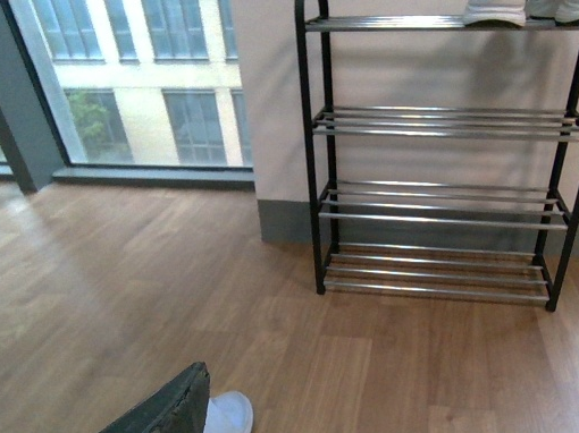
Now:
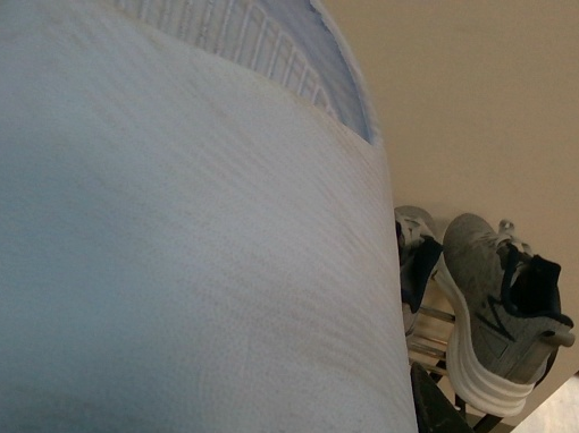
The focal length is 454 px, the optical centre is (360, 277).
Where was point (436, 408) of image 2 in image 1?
on the gripper
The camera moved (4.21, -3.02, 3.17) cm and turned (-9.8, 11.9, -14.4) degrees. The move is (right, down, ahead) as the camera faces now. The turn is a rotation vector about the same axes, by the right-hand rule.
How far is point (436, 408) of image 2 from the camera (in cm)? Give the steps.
In image 1: it moves with the camera, so can't triangulate
Estimated depth ≈ 7.4 cm
